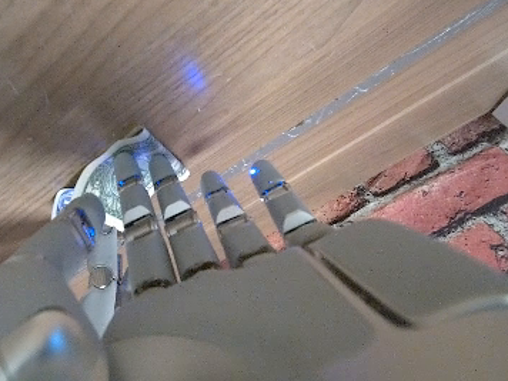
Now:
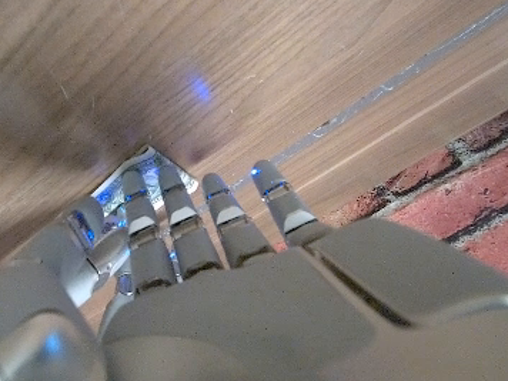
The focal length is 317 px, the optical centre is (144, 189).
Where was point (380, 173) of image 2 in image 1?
[360, 173]
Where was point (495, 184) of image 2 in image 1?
[470, 187]
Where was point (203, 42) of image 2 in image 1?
[162, 38]
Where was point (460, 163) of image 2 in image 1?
[438, 165]
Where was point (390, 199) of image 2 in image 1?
[369, 199]
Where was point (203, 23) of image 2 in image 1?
[160, 18]
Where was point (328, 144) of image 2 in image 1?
[304, 145]
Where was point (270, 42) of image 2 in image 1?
[235, 40]
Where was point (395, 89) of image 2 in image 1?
[370, 90]
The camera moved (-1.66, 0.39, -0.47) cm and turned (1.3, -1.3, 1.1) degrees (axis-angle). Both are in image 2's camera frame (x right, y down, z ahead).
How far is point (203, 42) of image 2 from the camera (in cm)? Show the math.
Match in image 1: (162, 38)
Lens distortion: small, but non-square pixels can throw off triangulation
Estimated depth ≈ 14.1 cm
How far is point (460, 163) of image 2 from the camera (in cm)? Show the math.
Match in image 1: (438, 165)
Lens distortion: small
With the camera's turn undone = (438, 165) rotated by (-1.3, 1.3, -1.1) degrees = (451, 166)
Disparity in x = 451 − 460 = -9 px, too small to triangulate
Estimated depth ≈ 40.5 cm
